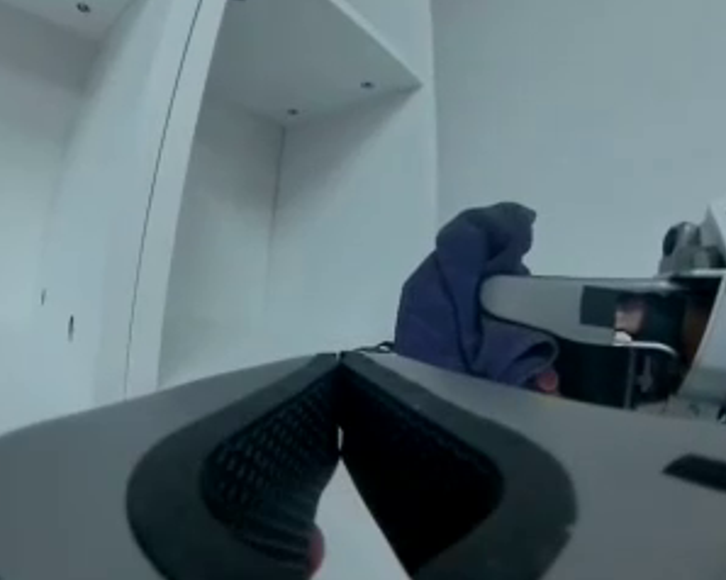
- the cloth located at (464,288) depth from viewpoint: 21.4 centimeters
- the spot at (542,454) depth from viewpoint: 6.8 centimeters
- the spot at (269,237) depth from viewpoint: 51.1 centimeters
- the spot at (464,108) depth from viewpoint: 70.4 centimeters
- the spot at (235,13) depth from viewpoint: 24.7 centimeters
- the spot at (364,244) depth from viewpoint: 42.2 centimeters
